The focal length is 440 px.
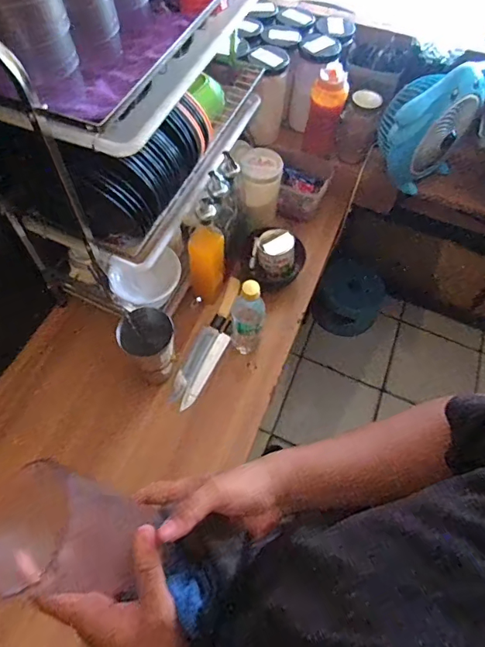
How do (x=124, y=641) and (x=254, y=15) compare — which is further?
(x=254, y=15)

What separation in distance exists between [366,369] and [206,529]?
52.67 inches

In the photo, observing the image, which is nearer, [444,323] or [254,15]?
[254,15]

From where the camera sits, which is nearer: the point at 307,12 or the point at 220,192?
the point at 220,192

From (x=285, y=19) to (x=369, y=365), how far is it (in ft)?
3.909

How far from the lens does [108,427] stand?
84.6cm

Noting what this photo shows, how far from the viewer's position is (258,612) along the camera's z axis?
15.70 inches

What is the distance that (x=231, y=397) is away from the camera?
864mm

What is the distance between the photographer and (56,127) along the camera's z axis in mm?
441

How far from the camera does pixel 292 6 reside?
0.945 metres

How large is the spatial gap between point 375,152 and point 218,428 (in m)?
0.680

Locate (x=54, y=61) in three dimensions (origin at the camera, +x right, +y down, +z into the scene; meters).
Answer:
(-0.201, -0.280, 0.425)

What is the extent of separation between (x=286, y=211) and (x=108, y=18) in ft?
1.964

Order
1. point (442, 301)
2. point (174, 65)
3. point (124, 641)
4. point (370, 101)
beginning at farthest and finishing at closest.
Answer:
point (442, 301), point (370, 101), point (174, 65), point (124, 641)

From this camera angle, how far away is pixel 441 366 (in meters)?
1.752

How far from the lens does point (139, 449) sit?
2.712 feet

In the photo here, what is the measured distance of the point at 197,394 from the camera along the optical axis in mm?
855

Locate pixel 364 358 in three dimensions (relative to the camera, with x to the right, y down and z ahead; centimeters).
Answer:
(44.9, 11.5, 169.1)

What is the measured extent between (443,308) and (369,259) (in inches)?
14.01

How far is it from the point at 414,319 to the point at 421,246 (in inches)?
11.79

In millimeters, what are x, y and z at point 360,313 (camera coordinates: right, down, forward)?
(423, -47, 1618)

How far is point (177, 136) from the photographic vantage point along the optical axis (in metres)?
0.629

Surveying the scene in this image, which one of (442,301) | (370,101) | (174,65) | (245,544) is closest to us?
(245,544)
